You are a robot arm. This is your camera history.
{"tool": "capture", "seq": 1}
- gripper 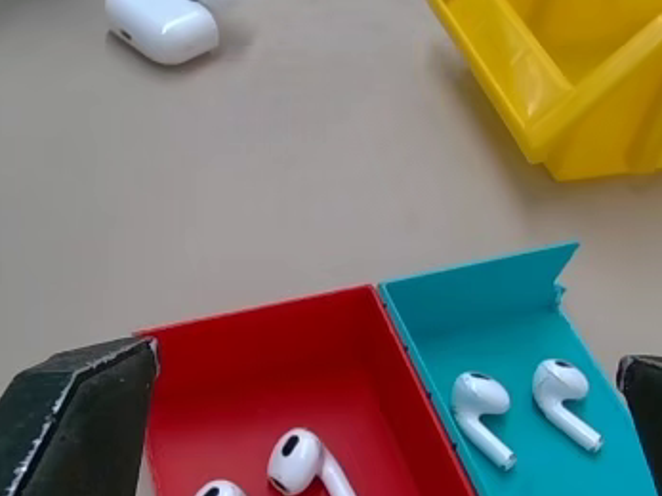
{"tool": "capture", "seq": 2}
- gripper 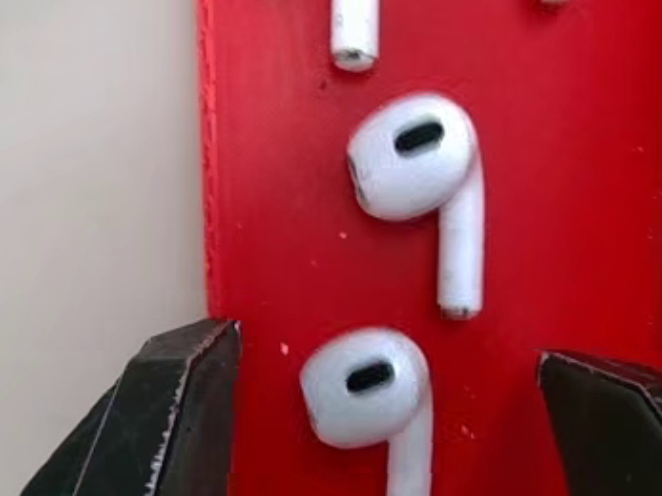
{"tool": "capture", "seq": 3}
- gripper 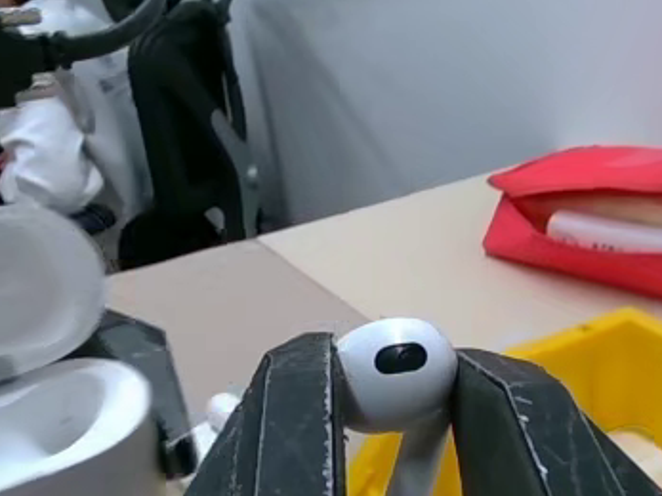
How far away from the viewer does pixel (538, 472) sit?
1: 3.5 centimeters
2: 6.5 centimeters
2: 6.5 centimeters
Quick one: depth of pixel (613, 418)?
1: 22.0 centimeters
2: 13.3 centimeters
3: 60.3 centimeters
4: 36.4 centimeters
4: 36.4 centimeters
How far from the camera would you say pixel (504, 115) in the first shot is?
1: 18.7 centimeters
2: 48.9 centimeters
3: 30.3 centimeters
3: 30.3 centimeters
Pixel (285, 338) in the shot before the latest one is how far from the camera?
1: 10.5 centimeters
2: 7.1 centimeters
1: 10.5 centimeters
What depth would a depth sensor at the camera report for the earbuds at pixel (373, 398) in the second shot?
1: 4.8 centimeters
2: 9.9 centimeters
2: 9.9 centimeters
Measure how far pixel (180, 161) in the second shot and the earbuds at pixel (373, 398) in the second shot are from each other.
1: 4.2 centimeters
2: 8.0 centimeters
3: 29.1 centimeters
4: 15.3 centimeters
1: 4.2 centimeters
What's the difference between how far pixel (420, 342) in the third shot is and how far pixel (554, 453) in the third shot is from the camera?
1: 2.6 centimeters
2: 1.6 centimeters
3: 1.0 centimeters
1: 2.6 centimeters
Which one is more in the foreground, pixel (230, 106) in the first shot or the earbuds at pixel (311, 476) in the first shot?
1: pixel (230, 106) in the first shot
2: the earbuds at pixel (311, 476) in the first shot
2: the earbuds at pixel (311, 476) in the first shot
